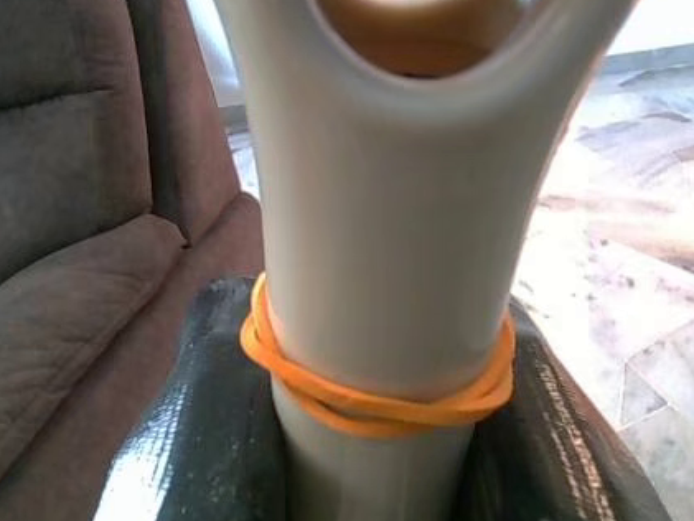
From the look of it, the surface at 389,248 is 6.8 centimetres from the camera.
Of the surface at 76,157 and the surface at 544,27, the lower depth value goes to the surface at 544,27.
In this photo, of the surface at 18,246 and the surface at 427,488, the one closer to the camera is the surface at 427,488.
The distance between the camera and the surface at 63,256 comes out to 78.3 centimetres.
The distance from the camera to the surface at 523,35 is 6.6 centimetres.
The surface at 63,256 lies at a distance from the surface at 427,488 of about 79.8 centimetres.
